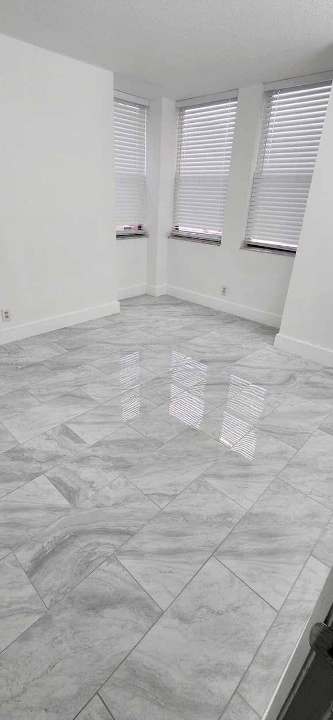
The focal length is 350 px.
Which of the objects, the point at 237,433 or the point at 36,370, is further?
the point at 36,370

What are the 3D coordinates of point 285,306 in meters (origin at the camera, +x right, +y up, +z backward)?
(1.14, 0.52, -3.38)

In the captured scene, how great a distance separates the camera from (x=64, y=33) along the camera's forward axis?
8.28 feet

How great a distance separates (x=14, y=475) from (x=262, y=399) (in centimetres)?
174

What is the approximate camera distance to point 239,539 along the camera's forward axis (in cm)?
156

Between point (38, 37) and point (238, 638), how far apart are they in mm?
3876

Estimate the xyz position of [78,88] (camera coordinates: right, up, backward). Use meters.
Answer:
(-0.81, 2.49, -3.17)

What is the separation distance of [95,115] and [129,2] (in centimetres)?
143

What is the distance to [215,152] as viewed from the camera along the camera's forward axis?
13.3 ft

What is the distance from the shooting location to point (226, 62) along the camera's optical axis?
116 inches

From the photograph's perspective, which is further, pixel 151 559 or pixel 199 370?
pixel 199 370

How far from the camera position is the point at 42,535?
1.53 meters

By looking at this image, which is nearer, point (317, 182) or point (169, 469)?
point (169, 469)

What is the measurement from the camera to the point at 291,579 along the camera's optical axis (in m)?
1.41

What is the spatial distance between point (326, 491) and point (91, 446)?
131 cm

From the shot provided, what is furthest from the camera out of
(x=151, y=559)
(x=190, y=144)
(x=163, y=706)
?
(x=190, y=144)

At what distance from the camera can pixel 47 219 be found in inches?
131

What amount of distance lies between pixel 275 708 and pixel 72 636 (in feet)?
2.56

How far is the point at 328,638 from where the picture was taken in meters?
0.47

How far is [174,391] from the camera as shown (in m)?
2.70

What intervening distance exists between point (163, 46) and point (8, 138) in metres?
1.42

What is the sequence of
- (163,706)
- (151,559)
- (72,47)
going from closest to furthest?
(163,706) < (151,559) < (72,47)

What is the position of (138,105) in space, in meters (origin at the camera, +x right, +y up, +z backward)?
(-0.33, 3.06, -4.15)
